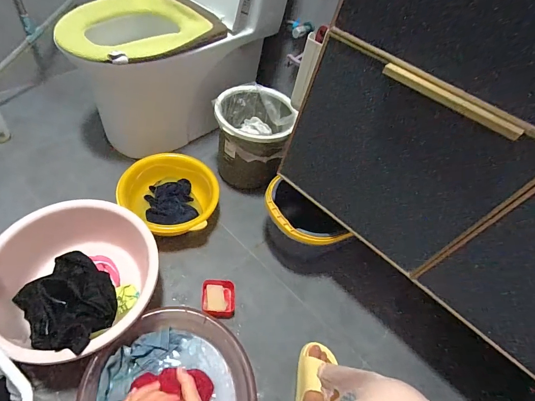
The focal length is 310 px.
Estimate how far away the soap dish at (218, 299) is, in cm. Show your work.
Edge pixels: (218, 279), (218, 318)
Actual size ≈ 10.6 cm
Size in pixels = 318 - 279 = 39 px
Depth = focal length · actual size / size in pixels = 310 · 10.6 / 39 = 84.3 cm
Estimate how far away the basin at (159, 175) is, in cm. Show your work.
Edge pixels: (115, 194), (219, 194)
Actual size ≈ 32.6 cm
Size in pixels = 219 - 115 = 104 px
Depth = focal length · actual size / size in pixels = 310 · 32.6 / 104 = 97.2 cm
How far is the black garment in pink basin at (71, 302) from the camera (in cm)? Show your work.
Edge pixels: (31, 346), (109, 275)
Actual size ≈ 24.8 cm
Size in pixels = √((109 - 31)² + (346 - 275)²) = 105 px
Depth = focal length · actual size / size in pixels = 310 · 24.8 / 105 = 73.2 cm
